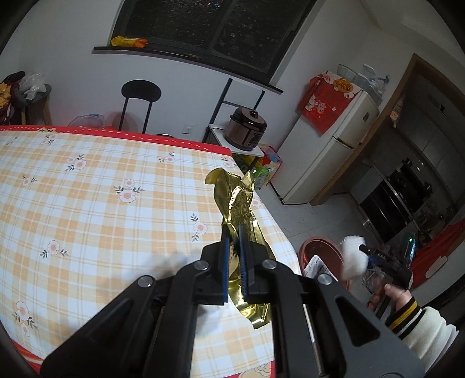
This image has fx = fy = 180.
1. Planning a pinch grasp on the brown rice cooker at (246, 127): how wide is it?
26.0 centimetres
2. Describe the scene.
A large table with a pale, patterned cover fills much of a room, with dark gripper fingers reaching in from the bottom and a crumpled brown strip near their tips. Chairs, a dark rounded cooker and a white fridge-like appliance stand beyond the table. A person's hand is visible at the right edge.
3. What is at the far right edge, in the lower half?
It is a person's hand and arm.
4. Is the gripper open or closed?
It looks nearly closed, with only a narrow gap between the dark fingers.
